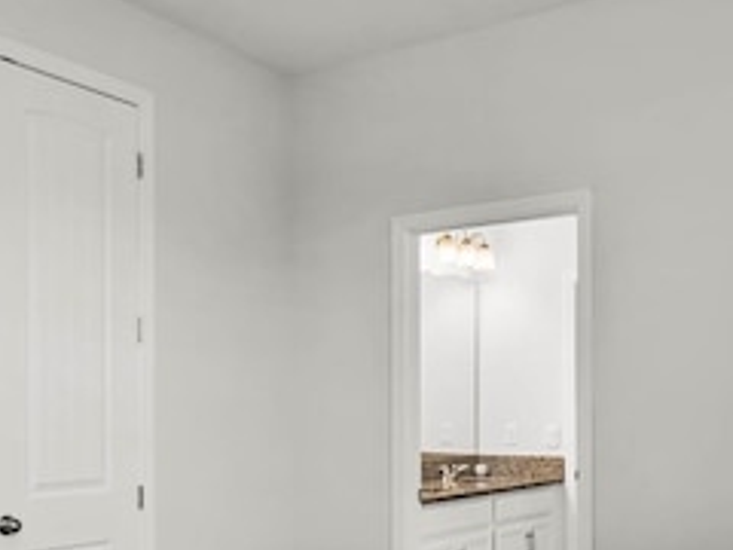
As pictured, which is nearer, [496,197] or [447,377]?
[496,197]

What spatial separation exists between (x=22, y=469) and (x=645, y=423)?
2.08 m

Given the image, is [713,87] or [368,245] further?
[368,245]

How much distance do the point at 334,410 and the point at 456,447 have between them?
1.82m

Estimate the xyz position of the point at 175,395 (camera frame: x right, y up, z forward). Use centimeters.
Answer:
(-72, -47, 374)

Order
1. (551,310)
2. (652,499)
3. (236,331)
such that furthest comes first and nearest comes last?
(551,310), (236,331), (652,499)

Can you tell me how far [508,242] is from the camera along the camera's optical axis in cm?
580

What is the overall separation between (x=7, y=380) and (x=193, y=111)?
135 cm

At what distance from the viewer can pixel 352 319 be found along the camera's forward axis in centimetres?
414

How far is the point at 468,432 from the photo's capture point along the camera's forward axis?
5742 millimetres

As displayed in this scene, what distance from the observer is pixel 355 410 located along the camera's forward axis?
4.08 metres

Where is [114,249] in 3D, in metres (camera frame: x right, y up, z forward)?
(-0.88, 0.08, 3.58)

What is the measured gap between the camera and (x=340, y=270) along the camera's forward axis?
4.21 m

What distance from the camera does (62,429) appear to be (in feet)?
10.9

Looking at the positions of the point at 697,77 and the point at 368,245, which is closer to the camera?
the point at 697,77

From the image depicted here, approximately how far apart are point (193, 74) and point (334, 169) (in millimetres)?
692

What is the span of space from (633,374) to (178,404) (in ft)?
5.56

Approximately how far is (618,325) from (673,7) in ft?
3.60

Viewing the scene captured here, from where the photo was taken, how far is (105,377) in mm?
3476

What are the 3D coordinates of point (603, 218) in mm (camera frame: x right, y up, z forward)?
(849, 192, 3528)

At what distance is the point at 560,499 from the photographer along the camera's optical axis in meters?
5.13

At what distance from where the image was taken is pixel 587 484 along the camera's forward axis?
11.2 feet

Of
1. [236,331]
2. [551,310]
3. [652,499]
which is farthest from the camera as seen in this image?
[551,310]
